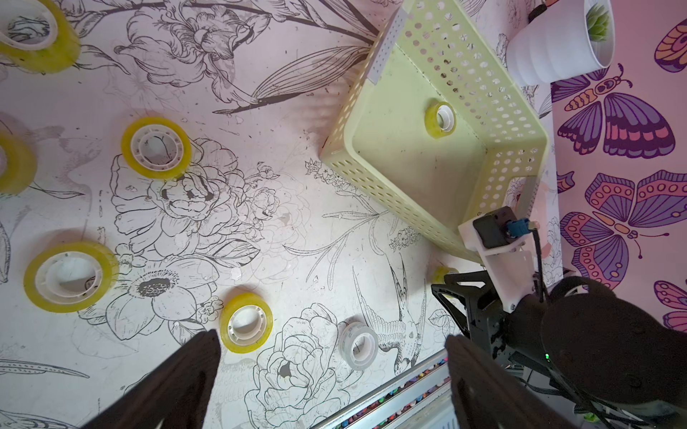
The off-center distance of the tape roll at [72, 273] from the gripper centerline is 20.3 cm to the left.
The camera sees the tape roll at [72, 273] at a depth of 18.5 cm.
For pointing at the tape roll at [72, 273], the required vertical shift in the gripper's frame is down.
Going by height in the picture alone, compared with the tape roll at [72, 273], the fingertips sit lower.
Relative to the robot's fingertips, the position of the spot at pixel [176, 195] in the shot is higher.
